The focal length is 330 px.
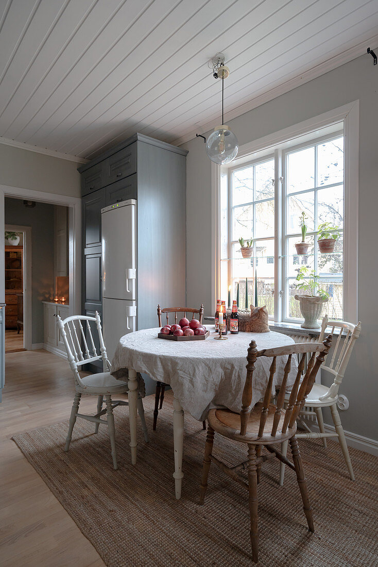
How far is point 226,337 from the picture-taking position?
220 centimetres

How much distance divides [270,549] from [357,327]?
122cm

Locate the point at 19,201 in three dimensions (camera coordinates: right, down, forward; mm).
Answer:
(-2834, -1363, 5512)

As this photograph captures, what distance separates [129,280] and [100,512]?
2.03 m

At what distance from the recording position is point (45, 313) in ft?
18.6

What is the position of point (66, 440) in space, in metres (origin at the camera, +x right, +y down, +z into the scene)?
(-0.85, 1.08, 2.28)

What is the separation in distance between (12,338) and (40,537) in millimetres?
5891

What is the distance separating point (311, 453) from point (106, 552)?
141 cm

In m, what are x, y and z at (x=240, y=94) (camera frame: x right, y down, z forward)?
(0.45, -1.64, 2.86)

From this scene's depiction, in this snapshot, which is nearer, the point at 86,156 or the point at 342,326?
the point at 342,326

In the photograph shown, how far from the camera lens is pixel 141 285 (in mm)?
3322

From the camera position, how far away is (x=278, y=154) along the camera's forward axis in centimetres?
292

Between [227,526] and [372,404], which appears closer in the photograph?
[227,526]

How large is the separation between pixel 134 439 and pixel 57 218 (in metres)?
4.73

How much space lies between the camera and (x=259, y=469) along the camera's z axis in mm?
1784

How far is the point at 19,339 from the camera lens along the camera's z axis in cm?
655

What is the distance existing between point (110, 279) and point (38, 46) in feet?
6.78

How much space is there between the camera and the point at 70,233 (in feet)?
14.5

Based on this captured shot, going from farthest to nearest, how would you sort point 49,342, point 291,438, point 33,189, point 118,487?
point 49,342 > point 33,189 > point 118,487 > point 291,438

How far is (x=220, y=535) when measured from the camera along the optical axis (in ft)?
4.87

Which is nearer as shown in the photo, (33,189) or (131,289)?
(131,289)

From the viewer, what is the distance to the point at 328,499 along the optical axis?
173 cm

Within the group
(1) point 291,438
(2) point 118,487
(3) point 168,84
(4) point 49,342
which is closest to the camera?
(1) point 291,438
